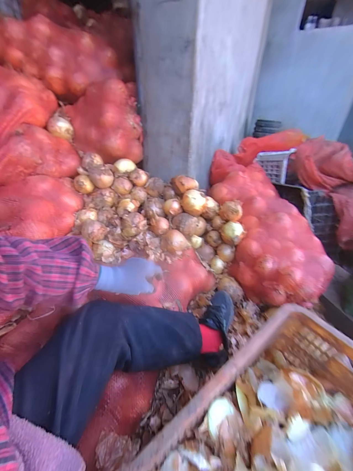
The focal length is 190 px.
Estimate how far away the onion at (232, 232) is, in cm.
78.1
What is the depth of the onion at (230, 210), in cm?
81.3
